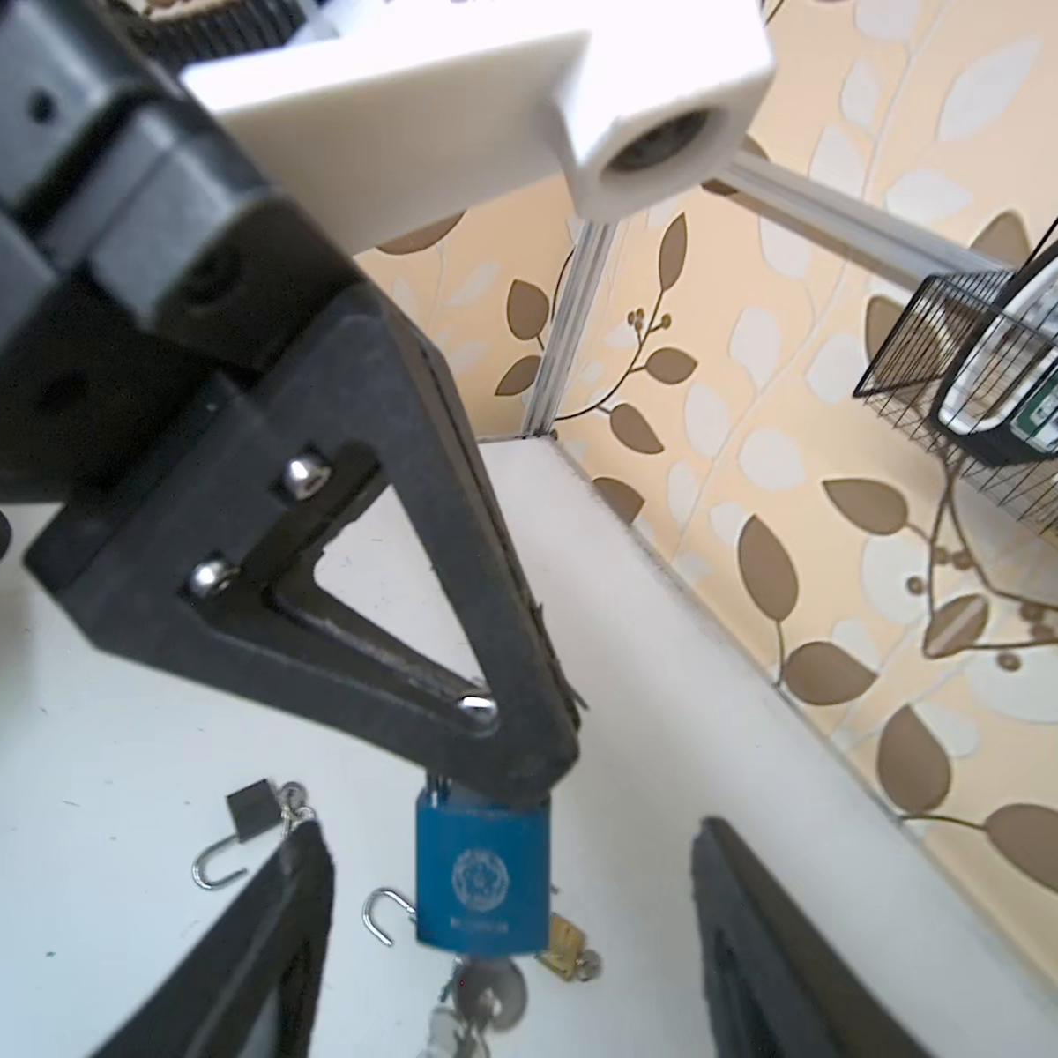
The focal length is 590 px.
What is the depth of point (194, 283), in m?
0.06
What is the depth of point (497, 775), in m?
0.10
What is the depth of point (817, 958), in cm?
6.6
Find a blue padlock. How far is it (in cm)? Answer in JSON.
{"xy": [485, 846], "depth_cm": 10.3}
